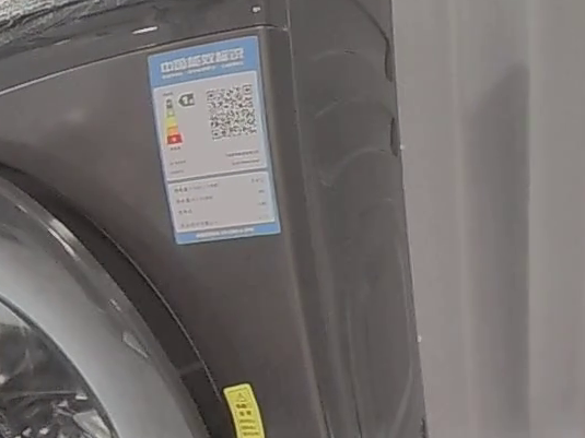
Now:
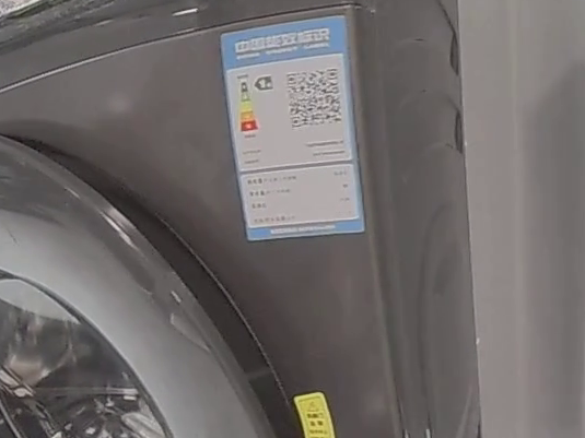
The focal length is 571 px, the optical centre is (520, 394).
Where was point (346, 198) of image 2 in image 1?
[262, 203]
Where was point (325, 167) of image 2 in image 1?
[243, 175]
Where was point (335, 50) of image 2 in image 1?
[249, 68]
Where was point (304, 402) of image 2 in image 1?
[233, 393]
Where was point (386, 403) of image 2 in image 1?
[308, 392]
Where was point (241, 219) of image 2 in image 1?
[169, 225]
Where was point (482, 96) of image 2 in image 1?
[423, 100]
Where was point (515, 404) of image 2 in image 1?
[464, 400]
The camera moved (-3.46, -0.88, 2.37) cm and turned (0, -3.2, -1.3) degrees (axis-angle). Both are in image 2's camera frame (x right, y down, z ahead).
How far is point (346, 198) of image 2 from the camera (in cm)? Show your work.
In image 1: (262, 203)
Lens distortion: too large to triangulate
Depth ≈ 27.8 cm
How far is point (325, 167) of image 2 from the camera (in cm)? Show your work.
In image 1: (243, 175)
Lens distortion: too large to triangulate
Depth ≈ 27.1 cm
